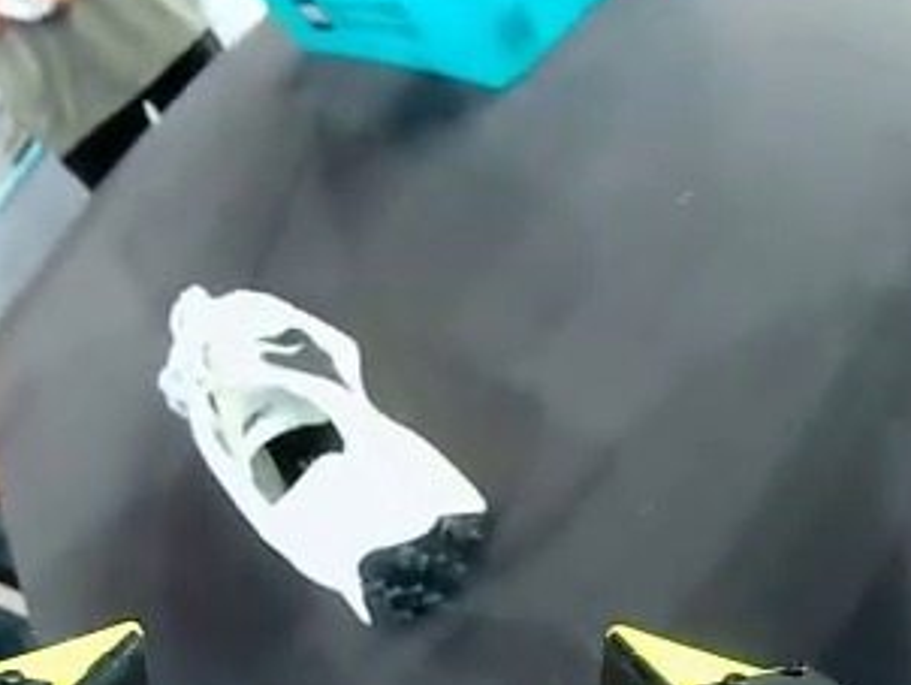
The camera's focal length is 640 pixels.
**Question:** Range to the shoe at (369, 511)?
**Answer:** I'd say 10.5 in.

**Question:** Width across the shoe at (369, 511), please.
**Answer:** About 3.4 in.

